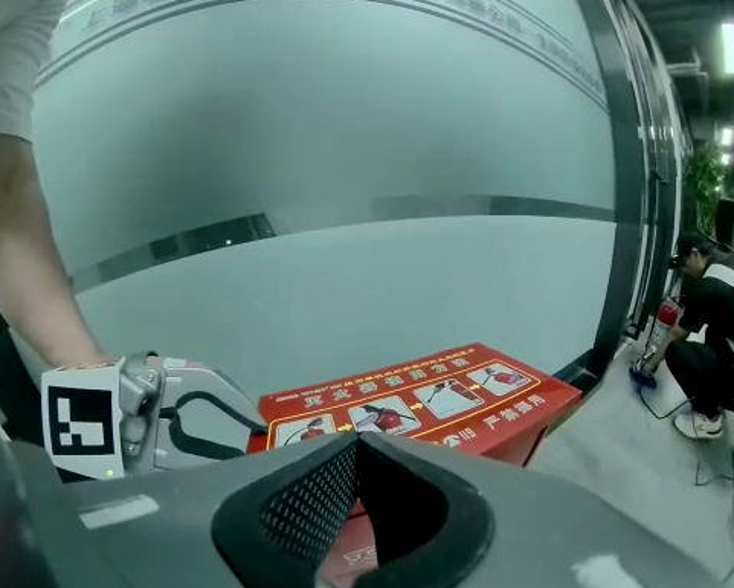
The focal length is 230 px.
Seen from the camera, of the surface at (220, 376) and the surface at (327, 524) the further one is the surface at (220, 376).
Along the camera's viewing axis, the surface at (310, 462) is 0.069 meters out.
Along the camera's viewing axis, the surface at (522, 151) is 0.441 meters out.
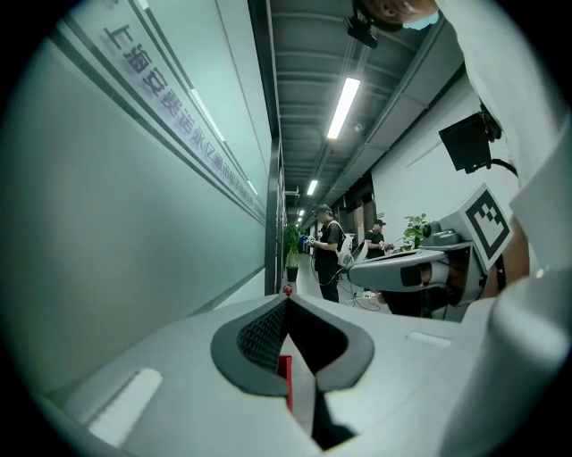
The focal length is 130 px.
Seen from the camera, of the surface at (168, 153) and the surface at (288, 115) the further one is the surface at (288, 115).
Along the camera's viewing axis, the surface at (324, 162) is 3.556 meters out.
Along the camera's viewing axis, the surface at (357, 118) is 1.970 meters out.
